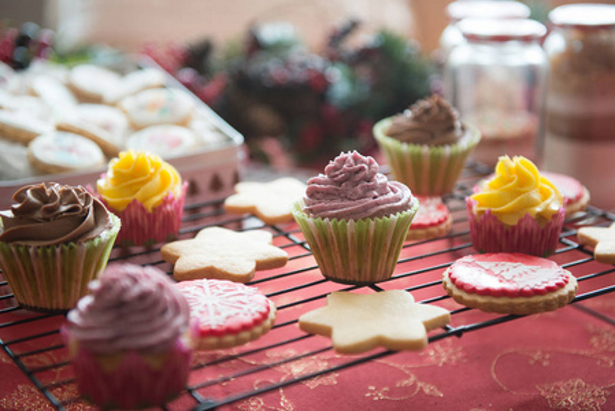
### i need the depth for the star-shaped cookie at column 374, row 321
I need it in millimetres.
608 millimeters

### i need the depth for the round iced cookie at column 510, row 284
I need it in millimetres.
637 millimeters

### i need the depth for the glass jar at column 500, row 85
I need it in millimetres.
988 millimeters

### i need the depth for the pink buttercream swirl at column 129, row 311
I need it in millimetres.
542 millimeters

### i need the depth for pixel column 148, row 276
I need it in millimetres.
556 millimeters

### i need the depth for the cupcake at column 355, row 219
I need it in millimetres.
659 millimeters

